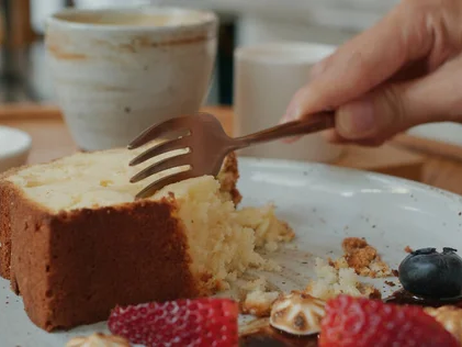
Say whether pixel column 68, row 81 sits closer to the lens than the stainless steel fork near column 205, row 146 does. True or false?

False

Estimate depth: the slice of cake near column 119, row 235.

32.2 centimetres

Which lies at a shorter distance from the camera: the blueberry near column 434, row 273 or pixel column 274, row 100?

The blueberry near column 434, row 273

